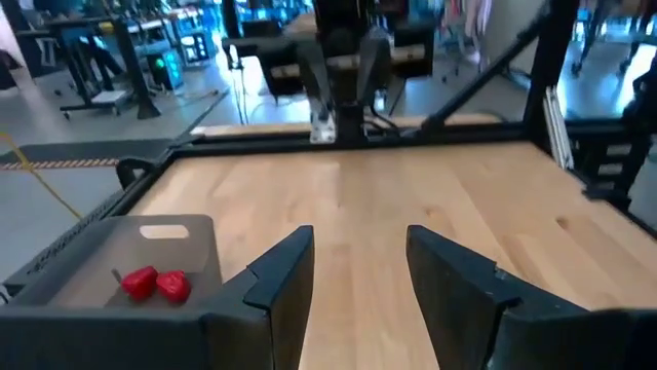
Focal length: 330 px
Q1. Forward gap along the tool axis between gripper tips and the small pepper seen at column 175, row 287?
A1. roughly 19.7 centimeters

Q2. Which way, and how far, should the hand shift sideways to be centered on the small pepper seen at column 175, row 287?
A2. left: 17.7 centimeters

